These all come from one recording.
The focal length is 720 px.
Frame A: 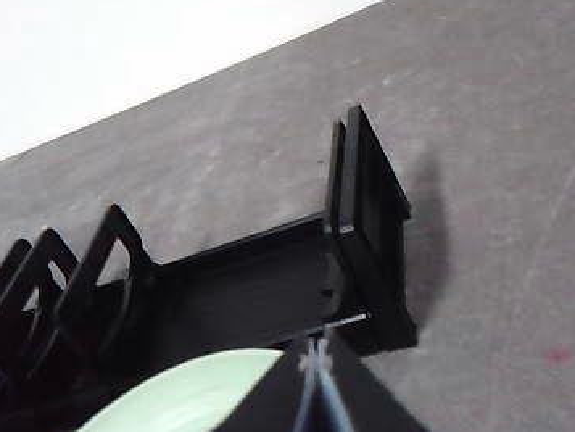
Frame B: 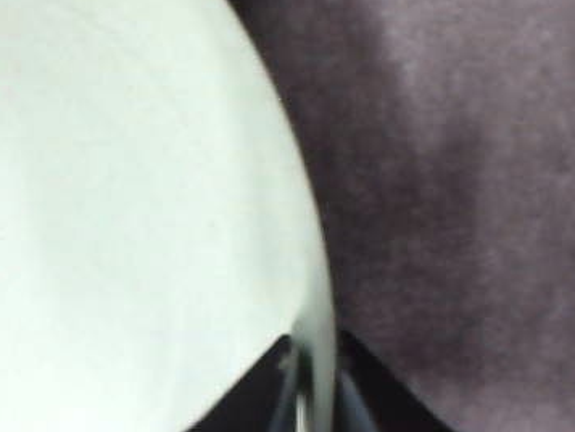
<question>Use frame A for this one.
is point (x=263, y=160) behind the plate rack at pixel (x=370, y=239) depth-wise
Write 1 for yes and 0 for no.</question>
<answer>1</answer>
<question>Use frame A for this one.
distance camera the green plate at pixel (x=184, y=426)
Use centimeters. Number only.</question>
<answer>34.8</answer>
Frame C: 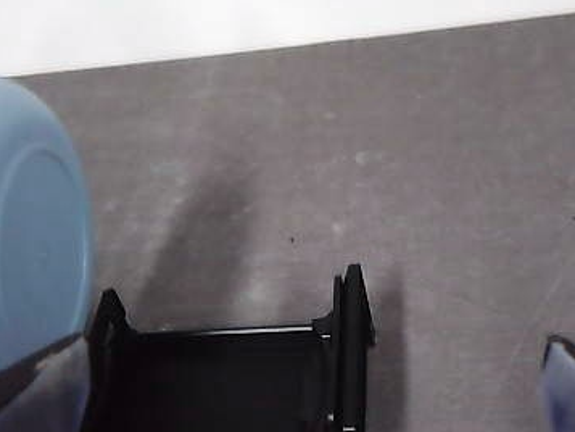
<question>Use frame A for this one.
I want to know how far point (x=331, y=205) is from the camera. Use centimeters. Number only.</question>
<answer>34.3</answer>
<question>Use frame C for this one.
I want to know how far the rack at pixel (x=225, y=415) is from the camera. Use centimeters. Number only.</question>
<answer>49.2</answer>
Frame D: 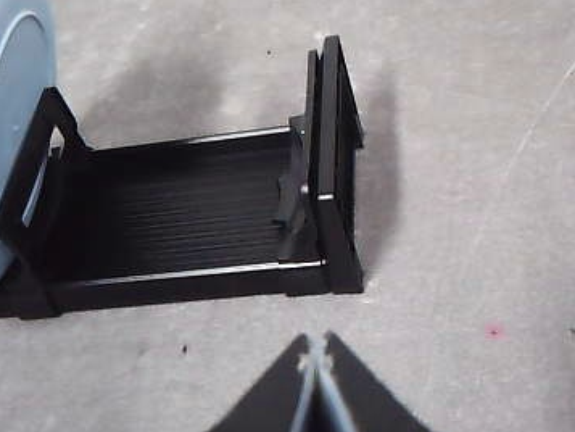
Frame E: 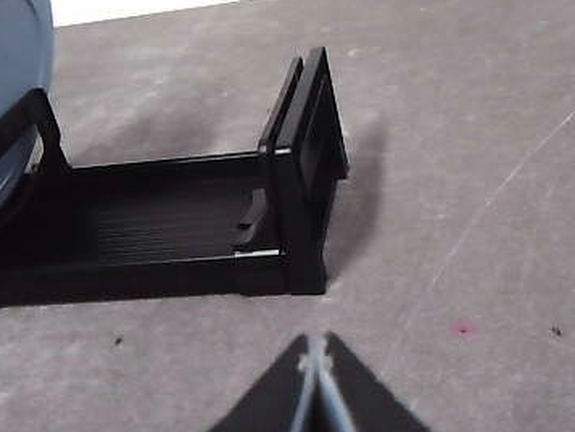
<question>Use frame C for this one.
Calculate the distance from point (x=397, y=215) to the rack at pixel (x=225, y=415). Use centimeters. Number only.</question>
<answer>21.5</answer>
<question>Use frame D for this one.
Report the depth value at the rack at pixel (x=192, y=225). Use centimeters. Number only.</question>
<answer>43.1</answer>
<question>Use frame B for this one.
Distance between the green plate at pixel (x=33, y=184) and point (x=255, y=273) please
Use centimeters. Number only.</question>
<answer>5.6</answer>
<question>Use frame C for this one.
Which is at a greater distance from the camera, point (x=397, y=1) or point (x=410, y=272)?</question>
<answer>point (x=397, y=1)</answer>
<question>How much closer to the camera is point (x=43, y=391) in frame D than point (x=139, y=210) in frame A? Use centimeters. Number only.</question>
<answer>23.9</answer>
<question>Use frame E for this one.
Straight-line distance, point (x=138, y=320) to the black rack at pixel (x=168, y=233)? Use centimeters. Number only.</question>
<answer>6.5</answer>
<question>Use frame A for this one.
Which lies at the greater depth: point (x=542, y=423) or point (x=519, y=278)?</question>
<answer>point (x=519, y=278)</answer>
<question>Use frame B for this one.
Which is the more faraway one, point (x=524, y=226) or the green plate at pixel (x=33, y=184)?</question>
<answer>green plate at pixel (x=33, y=184)</answer>
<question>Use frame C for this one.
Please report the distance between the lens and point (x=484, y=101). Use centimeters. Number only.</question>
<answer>67.3</answer>
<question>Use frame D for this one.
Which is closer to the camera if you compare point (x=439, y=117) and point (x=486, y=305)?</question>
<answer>point (x=486, y=305)</answer>
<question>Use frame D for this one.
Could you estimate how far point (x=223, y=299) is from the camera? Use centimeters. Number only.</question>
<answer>39.9</answer>
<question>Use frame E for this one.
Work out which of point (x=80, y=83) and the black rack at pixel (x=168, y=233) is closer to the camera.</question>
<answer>black rack at pixel (x=168, y=233)</answer>
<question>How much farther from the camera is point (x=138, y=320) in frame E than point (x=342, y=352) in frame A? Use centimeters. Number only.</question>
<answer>23.7</answer>
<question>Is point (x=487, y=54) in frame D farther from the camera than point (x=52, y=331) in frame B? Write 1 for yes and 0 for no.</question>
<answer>1</answer>
